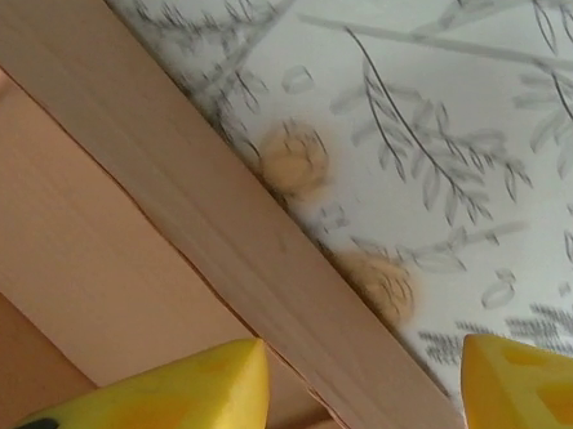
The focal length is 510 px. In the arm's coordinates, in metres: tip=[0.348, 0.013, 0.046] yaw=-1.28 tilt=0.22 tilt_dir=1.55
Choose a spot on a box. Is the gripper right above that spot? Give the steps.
Box: pixel (120, 245)
Going straight down, the gripper lands at: (392, 260)
Gap right in the picture ≈ -0.075 m
Gap up in the picture ≈ -0.003 m
Picture right, in the arm's axes = (cos(yaw), sin(yaw)) = (cos(-1.28), sin(-1.28)) = (0.287, -0.958)
Picture up, in the arm's axes = (-sin(yaw), cos(yaw)) = (0.958, 0.287)
Move = gap right * picture right + gap up * picture up = -0.075 * (0.287, -0.958) + (-0.003) * (0.958, 0.287) = (-0.024, 0.071) m
Target = tip + move = (0.348, 0.013) + (-0.024, 0.071) = (0.324, 0.084) m
Distance to move = sqrt((-0.024)^2 + 0.071^2) = 0.075 m
Lined up (within 0.02 m)? 0.075 >= 0.02, so no
